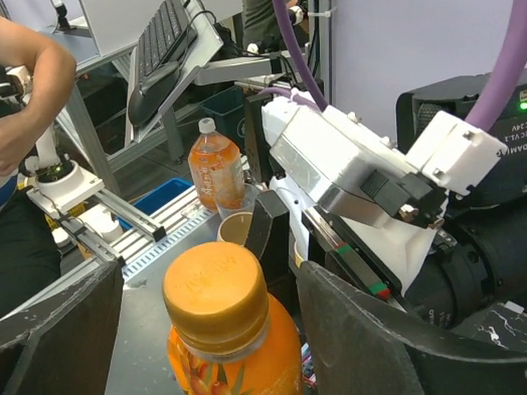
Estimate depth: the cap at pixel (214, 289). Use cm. 13.9cm
